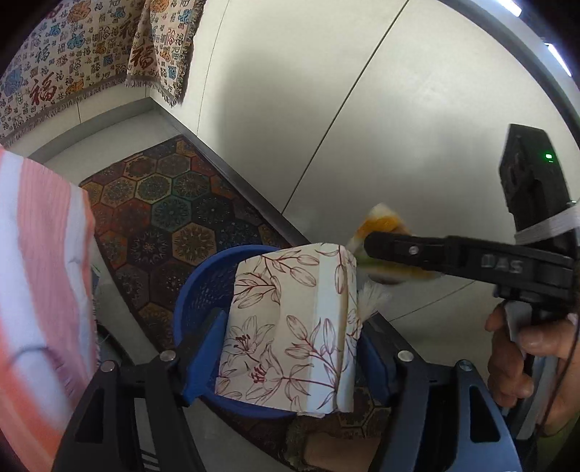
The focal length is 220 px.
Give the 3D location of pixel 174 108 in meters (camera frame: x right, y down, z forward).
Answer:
(-0.422, -0.535, 0.633)

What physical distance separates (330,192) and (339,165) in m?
0.065

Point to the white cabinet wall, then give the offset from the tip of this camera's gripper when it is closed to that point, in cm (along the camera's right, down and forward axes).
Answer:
(399,127), offset (17.7, -22.8, 14.8)

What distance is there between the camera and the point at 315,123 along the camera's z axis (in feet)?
1.217

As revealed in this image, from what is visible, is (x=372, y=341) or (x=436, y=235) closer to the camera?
(x=372, y=341)

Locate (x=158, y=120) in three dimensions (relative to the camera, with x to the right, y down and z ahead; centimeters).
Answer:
(-57.8, -59.0, 76.0)

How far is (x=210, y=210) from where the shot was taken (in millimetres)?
638

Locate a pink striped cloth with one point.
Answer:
[36,272]

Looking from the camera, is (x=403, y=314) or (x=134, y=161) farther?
(x=134, y=161)

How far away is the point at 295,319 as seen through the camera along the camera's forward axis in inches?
3.53

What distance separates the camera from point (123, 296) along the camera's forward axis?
430 mm

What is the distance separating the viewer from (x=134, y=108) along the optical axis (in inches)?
26.56

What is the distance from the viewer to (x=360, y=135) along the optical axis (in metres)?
0.330

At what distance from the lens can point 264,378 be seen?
0.082 metres

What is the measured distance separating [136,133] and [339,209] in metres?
0.877

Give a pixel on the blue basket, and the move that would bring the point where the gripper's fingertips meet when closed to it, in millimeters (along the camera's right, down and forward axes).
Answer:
(196, 291), offset (-131, 24, 172)

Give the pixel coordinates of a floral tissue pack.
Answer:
(290, 327)

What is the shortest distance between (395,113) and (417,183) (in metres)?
0.121

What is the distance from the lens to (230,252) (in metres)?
0.319

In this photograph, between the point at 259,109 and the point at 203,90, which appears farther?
the point at 203,90

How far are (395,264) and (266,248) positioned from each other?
230mm
